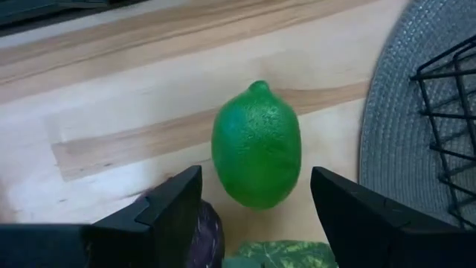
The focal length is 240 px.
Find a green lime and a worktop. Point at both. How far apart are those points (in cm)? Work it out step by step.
Green lime: pixel (256, 145), depth ≈ 11.8 cm
Worktop: pixel (111, 88), depth ≈ 15.2 cm
Offset in the image plane ≈ 9.6 cm
Depth offset = 15.2 − 11.8 = 3.4 cm
Total distance = √(offset in the image plane² + depth offset²) = √(9.6² + 3.4²) = 10.2 cm
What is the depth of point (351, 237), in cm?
7.6
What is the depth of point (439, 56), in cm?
16.4
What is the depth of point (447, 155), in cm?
17.4
